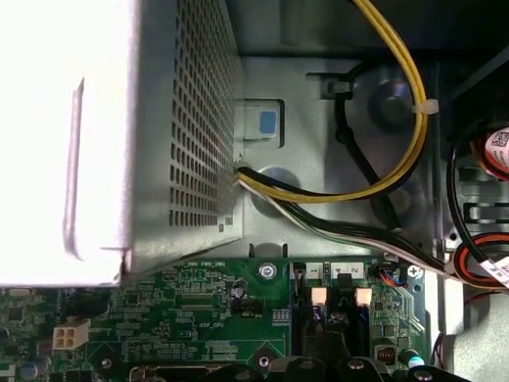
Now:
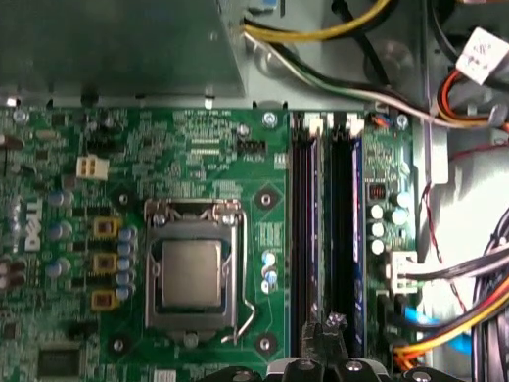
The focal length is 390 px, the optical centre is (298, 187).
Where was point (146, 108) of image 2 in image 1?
hidden
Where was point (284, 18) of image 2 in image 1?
[283, 148]
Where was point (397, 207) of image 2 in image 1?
hidden
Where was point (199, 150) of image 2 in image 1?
[190, 305]
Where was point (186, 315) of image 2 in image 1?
out of view
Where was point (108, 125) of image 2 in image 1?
hidden
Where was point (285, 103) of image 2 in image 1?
[285, 245]
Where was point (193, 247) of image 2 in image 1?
out of view
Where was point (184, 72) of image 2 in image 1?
hidden
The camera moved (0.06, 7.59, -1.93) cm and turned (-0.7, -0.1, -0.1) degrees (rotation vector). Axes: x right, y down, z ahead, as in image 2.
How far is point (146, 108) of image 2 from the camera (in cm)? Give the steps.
Same point in image 1: hidden, so can't triangulate
Depth ≈ 21.0 cm
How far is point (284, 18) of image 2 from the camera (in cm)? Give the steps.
Same point in image 1: (283, 148)
Lens distortion: small
Without the rotation = (283, 148) rotated by (0.7, 0.1, 0.1) degrees = (284, 143)
Parallax in y = 143 − 18 = 125 px
Pixels from centre = 143 − 187 = -44 px
Depth = (focal length × move down − pixels from centre × move ahead) ÷ parallax = (390 × 7.59 − (-44) × (-1.93)) ÷ 125 = (2960.1 − 84.92) ÷ 125 = 2875.18 ÷ 125 = 23.0 cm
